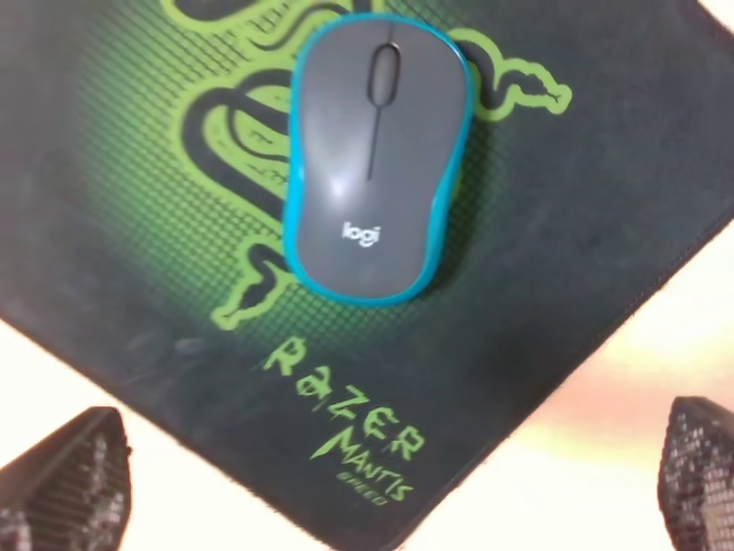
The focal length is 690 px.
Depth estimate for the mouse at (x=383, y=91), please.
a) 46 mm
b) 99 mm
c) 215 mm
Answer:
c
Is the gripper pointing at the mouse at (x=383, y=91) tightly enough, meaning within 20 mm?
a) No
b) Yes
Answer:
a
